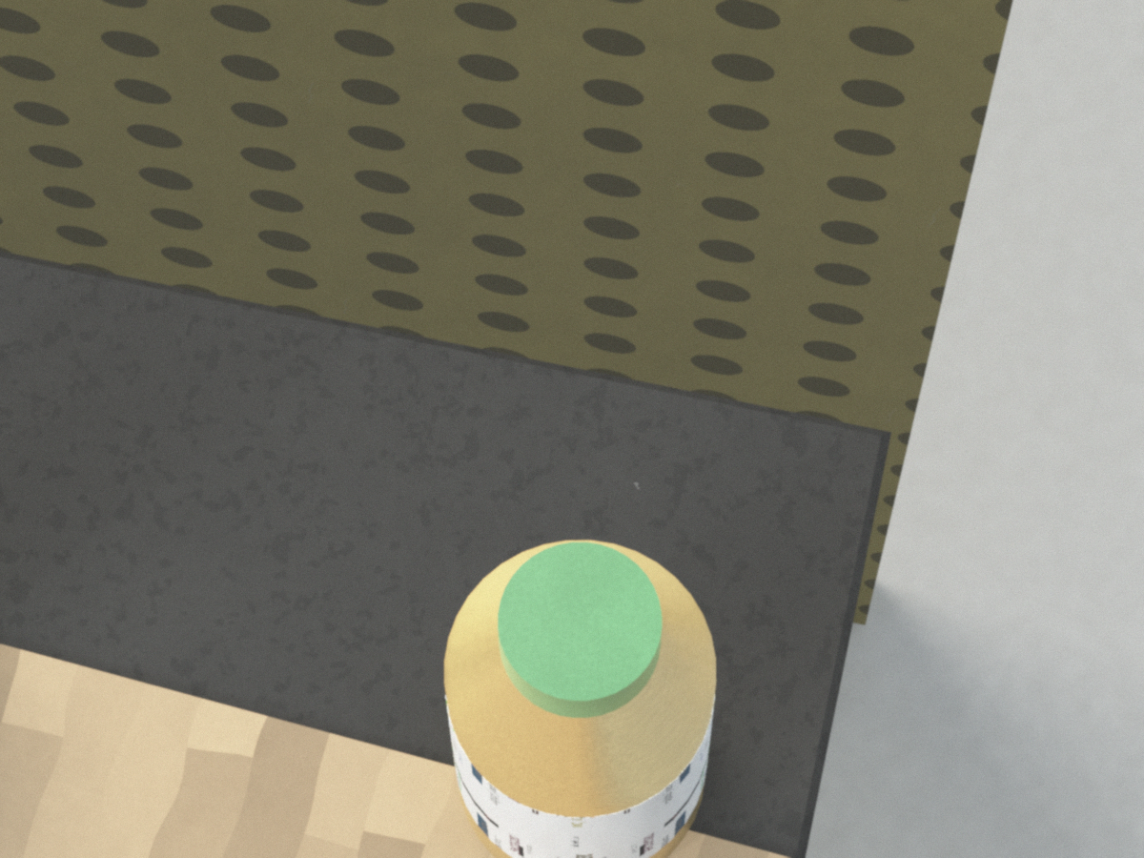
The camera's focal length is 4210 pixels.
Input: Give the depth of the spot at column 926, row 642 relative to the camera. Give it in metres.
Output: About 1.735 m.
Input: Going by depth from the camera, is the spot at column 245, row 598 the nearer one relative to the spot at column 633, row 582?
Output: nope
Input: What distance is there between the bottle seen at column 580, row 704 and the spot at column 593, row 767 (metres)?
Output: ~0.025 m
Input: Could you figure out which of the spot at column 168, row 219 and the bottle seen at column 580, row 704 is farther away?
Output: The spot at column 168, row 219 is deeper.
